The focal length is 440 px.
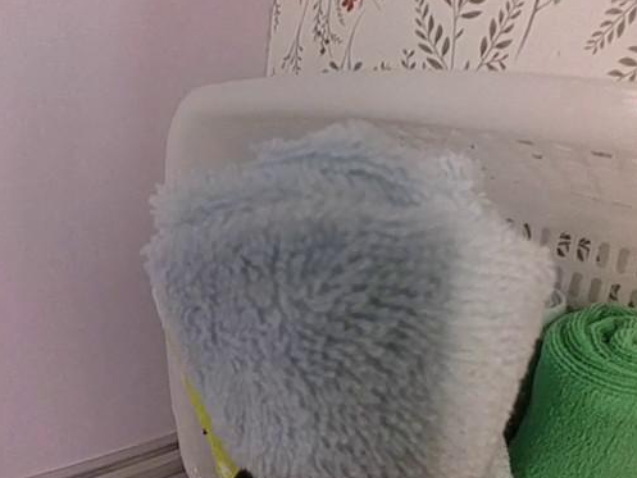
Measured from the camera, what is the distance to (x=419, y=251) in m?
0.064

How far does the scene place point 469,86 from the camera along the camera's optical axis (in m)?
0.097

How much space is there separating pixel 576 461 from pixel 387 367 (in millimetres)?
98

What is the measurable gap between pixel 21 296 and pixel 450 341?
0.270 meters

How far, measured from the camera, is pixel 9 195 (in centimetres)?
21.7

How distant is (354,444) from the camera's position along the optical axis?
0.200ft

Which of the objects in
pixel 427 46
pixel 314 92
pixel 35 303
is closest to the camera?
pixel 314 92

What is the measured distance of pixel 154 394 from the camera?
0.317 meters

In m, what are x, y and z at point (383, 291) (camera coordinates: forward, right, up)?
(0.063, 0.010, -0.008)

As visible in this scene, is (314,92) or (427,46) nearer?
(314,92)

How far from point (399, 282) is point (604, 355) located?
3.78 inches

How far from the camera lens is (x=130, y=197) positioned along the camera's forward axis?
0.273 metres

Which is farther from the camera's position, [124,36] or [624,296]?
[124,36]

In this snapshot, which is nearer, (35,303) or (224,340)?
(224,340)

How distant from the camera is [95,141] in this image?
0.248 metres

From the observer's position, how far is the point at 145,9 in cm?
24.5

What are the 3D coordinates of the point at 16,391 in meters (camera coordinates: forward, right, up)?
(0.237, -0.207, -0.103)

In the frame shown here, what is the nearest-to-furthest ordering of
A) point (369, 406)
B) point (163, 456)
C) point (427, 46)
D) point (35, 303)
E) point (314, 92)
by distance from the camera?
point (369, 406) < point (314, 92) < point (427, 46) < point (35, 303) < point (163, 456)

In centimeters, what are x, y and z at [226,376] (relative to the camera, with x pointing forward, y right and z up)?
(6.7, -1.5, -2.2)

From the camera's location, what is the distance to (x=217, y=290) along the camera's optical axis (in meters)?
0.068

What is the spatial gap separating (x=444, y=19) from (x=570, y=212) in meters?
0.121
